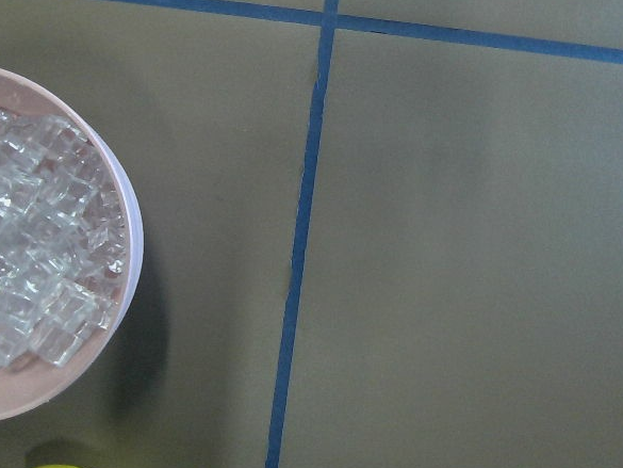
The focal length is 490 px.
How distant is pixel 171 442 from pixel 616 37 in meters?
0.445

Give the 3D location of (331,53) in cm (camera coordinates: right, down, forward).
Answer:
(1.5, -13.1, 35.7)

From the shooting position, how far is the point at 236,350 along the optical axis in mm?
371

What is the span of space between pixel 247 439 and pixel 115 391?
106 millimetres

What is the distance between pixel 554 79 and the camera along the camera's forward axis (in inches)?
14.00

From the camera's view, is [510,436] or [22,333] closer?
[22,333]

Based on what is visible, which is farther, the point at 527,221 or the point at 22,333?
the point at 527,221

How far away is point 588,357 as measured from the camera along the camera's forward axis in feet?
1.207

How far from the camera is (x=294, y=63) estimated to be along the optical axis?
35.8 cm

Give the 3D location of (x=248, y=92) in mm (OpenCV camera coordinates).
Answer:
(-46, -104, 359)

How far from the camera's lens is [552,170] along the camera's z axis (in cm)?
36.0

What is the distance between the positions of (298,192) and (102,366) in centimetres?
19.7

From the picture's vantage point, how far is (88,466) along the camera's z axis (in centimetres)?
37.7

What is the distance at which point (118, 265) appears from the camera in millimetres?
323

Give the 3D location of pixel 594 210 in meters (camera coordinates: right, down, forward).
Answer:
(0.209, -0.017, 0.361)

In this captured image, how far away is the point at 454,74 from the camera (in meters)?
0.356

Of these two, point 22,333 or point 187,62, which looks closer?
point 22,333

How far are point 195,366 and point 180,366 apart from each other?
11mm

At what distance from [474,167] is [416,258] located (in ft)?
0.258

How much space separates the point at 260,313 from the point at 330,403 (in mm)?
86

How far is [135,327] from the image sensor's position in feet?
1.218
